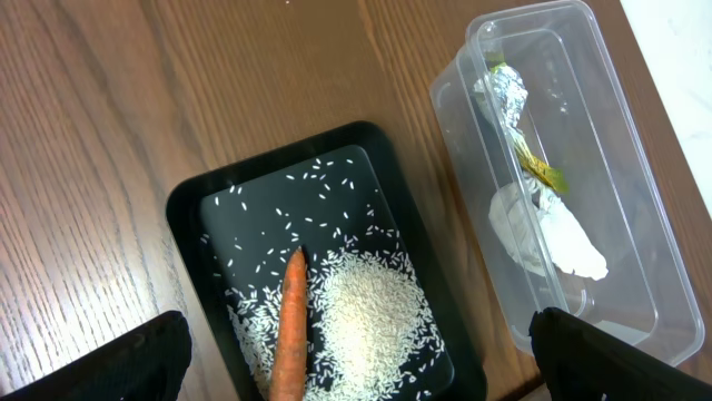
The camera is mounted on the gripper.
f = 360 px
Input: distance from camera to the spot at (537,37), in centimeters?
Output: about 34.0 cm
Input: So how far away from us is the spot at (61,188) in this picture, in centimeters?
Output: about 28.3 cm
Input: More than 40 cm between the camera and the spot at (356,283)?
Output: no
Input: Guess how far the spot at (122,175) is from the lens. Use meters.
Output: about 0.294 m
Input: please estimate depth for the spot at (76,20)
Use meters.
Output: about 0.299 m
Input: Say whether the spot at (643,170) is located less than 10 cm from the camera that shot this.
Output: no
